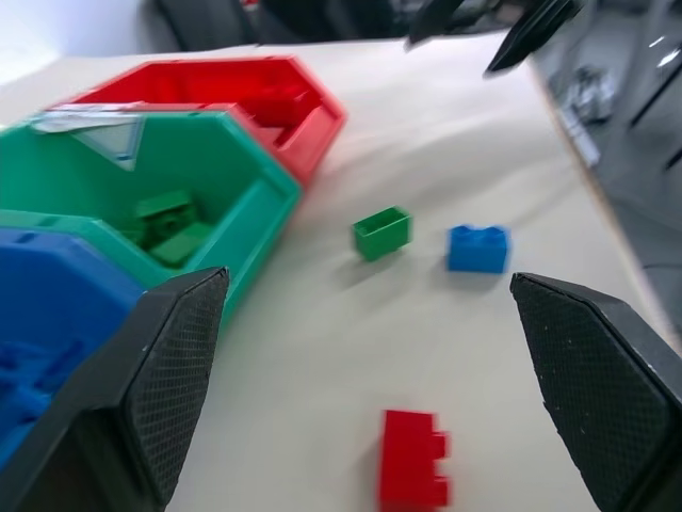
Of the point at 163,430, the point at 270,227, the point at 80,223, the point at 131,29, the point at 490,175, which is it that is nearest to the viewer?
the point at 163,430

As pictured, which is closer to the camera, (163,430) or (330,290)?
(163,430)

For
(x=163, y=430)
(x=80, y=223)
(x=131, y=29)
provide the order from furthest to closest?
(x=131, y=29) > (x=80, y=223) > (x=163, y=430)

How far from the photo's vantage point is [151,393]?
0.06 meters

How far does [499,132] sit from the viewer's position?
1.238ft

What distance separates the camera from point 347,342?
215 millimetres

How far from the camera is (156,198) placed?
0.923 feet

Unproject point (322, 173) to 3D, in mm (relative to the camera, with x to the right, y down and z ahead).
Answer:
(-15, -71, 356)

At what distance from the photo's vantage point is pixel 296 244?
0.28 m

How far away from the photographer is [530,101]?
0.42 metres

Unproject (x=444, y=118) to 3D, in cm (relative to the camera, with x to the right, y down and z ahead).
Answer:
(10.3, -13.7, 41.3)

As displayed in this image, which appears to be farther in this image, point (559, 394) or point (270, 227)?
point (270, 227)

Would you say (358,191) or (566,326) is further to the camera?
(358,191)

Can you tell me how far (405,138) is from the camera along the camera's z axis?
1.280 feet

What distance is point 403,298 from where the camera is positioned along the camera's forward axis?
236 mm

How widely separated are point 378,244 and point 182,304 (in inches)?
7.37

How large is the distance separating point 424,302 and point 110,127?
0.23m

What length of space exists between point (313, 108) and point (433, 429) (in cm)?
27.6

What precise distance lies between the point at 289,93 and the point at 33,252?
0.23 meters

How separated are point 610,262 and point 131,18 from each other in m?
0.98

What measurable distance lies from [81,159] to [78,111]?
0.03m

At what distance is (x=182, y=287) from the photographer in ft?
0.26

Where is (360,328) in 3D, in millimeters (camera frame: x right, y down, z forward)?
(11, 37, 222)
